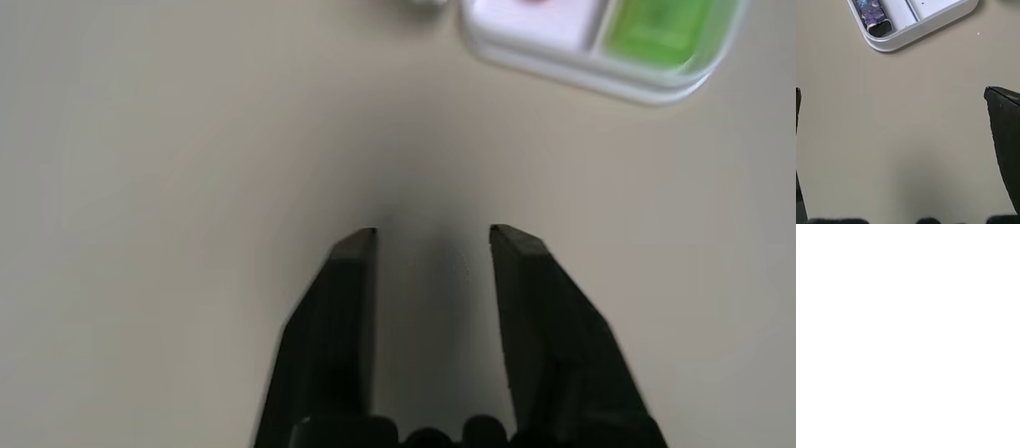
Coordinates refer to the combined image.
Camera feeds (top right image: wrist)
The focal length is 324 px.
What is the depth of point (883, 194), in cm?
19.5
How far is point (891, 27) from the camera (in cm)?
22.9
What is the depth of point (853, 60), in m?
0.23
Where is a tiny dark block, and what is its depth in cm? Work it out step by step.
Pixel: (870, 8)
Opposite edges: (859, 14), (880, 4)
Apparent size = √((880 − 859)² + (14 − 4)²) = 23 px
Real size ≈ 1.7 cm
Depth = focal length × real size ÷ apparent size = 324 × 1.7 ÷ 23 = 23.9 cm
